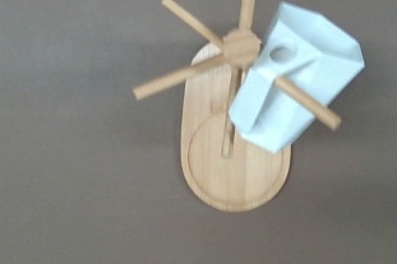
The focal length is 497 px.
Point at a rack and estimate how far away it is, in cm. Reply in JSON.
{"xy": [238, 170], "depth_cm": 62.2}
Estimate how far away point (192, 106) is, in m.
0.619
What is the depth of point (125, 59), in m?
0.626
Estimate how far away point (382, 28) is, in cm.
61.6
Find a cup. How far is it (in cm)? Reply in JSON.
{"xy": [307, 76], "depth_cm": 36.6}
